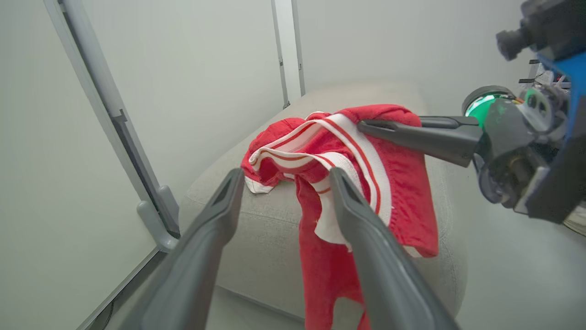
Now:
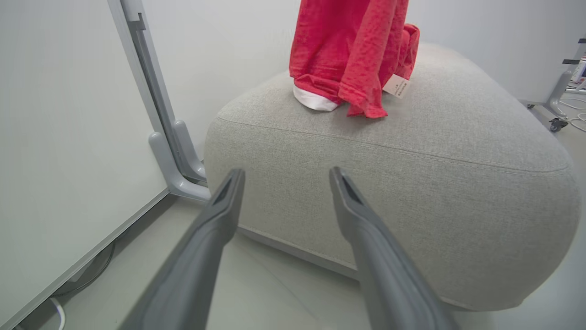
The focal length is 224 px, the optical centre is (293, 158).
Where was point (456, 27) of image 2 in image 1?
[413, 63]
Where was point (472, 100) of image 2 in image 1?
hidden
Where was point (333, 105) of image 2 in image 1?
[269, 188]
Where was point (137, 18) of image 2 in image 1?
[119, 114]
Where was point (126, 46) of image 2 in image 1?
[111, 138]
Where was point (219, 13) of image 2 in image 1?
[193, 87]
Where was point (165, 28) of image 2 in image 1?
[144, 114]
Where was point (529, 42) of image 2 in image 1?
[482, 69]
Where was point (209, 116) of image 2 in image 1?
[192, 175]
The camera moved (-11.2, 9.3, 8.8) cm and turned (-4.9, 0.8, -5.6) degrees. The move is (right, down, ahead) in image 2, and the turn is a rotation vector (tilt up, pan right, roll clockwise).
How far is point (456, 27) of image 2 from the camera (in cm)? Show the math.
Match in image 1: (413, 63)
Lens distortion: too large to triangulate
Depth ~ 102.0 cm
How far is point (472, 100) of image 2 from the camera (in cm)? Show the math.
Match in image 1: hidden, so can't triangulate
Depth ~ 32.7 cm
